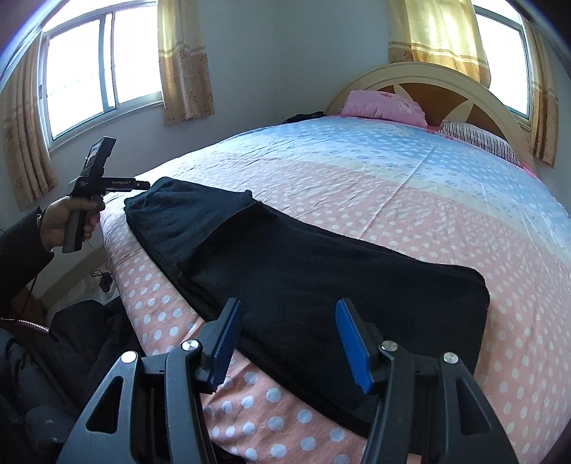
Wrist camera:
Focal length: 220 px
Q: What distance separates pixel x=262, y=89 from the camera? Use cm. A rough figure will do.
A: 166
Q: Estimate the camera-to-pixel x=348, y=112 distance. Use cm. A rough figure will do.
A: 126
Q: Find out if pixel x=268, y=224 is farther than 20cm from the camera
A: Yes
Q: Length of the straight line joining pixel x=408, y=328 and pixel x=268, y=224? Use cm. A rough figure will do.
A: 19
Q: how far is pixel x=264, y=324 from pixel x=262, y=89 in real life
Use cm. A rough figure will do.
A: 214
